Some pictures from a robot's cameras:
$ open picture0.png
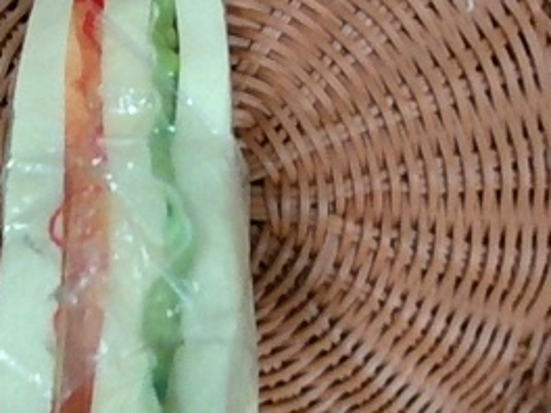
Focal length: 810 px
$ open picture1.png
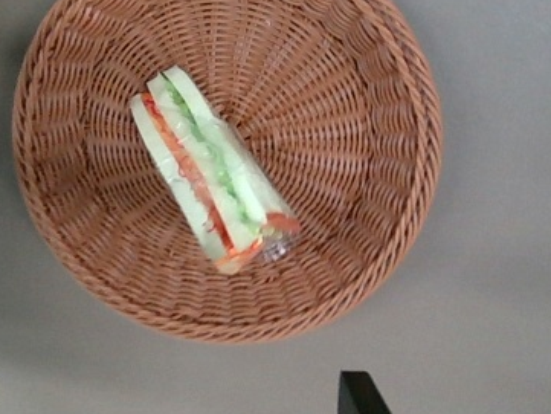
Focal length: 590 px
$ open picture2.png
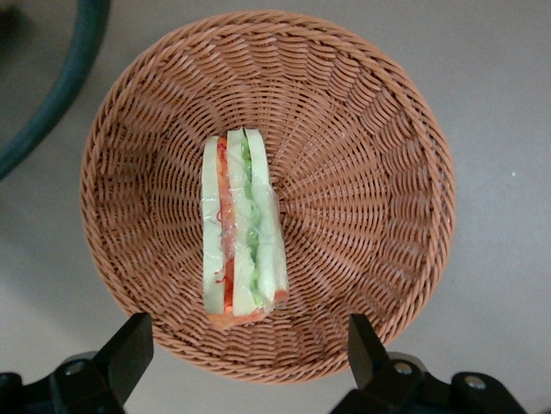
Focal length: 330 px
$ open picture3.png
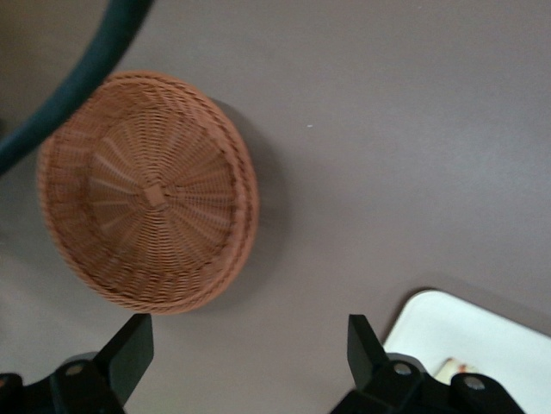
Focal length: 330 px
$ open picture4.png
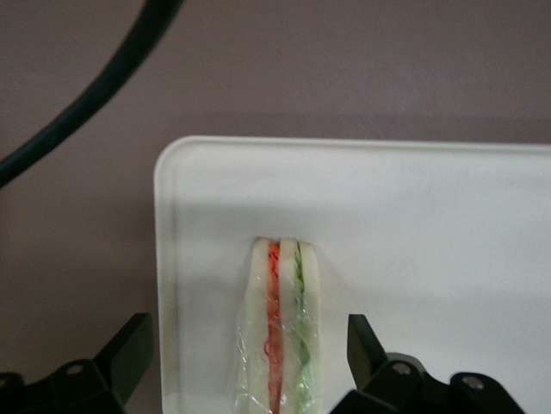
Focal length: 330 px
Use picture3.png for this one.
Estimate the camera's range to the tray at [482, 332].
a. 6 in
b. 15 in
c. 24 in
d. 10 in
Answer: b
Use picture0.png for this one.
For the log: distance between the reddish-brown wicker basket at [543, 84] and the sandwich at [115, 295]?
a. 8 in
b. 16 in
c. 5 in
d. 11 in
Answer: c
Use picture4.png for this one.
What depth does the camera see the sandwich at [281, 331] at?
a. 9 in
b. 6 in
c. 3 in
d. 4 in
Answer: a
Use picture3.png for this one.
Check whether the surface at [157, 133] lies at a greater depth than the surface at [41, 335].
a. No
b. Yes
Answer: a
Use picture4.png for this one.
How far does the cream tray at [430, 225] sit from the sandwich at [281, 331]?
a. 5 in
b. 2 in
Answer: a
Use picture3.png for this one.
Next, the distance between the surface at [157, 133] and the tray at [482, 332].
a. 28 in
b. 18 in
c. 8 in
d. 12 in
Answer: b
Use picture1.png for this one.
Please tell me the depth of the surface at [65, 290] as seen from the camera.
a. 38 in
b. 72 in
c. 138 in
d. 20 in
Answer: d
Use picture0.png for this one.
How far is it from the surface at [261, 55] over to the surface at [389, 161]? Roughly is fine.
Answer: 2 in
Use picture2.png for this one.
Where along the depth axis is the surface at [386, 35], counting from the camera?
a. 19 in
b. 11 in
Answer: b
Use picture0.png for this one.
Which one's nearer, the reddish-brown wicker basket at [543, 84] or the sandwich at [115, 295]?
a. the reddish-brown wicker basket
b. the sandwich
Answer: b
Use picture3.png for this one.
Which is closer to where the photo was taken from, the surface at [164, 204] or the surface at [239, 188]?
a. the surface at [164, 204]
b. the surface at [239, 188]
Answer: b
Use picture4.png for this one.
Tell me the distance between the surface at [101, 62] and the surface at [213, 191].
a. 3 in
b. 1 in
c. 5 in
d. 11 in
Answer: c
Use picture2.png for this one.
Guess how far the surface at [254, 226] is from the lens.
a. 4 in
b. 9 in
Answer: b
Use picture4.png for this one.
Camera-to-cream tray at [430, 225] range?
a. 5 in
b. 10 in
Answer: b
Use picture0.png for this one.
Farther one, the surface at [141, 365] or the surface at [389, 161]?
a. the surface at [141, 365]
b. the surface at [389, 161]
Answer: b
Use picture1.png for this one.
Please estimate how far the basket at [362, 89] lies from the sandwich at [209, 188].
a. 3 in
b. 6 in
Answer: b
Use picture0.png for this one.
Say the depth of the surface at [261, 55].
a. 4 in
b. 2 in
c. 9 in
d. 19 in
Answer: c
